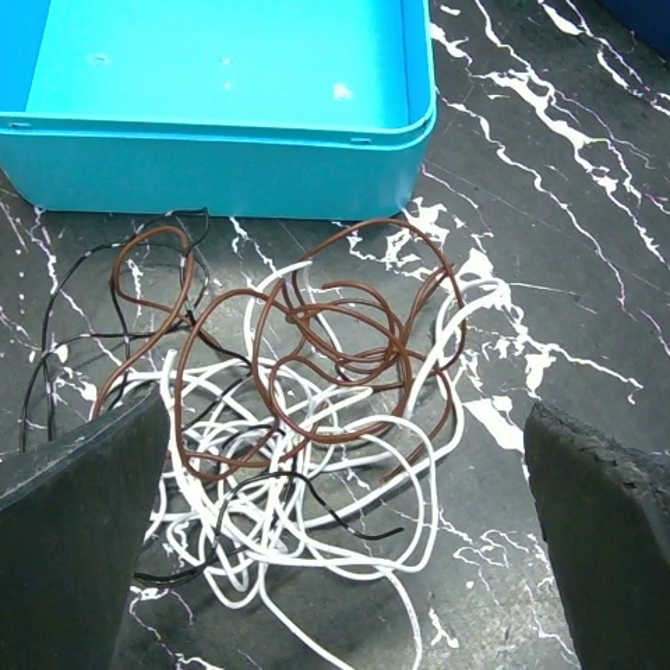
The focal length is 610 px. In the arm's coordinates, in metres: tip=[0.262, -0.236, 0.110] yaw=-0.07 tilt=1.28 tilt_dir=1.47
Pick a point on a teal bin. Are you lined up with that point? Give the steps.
Teal bin: at (249, 143)
Where the gripper would land if lowered straight down: (319, 478)
Error right in the image ~ -0.033 m
Error up in the image ~ 0.115 m
Image right, in the arm's axes = (cos(yaw), sin(yaw)) = (cos(-0.07), sin(-0.07)) = (0.998, -0.070)
Image up, in the arm's axes = (-sin(yaw), cos(yaw)) = (0.070, 0.998)
Move = error right * image right + error up * image up = -0.033 * (0.998, -0.070) + 0.115 * (0.070, 0.998) = (-0.025, 0.117) m
Target = tip + move = (0.262, -0.236) + (-0.025, 0.117) = (0.237, -0.119) m
Length of the move = sqrt((-0.025)**2 + 0.117**2) = 0.120 m
Lined up (within 0.02 m)? 0.120 >= 0.02, so no
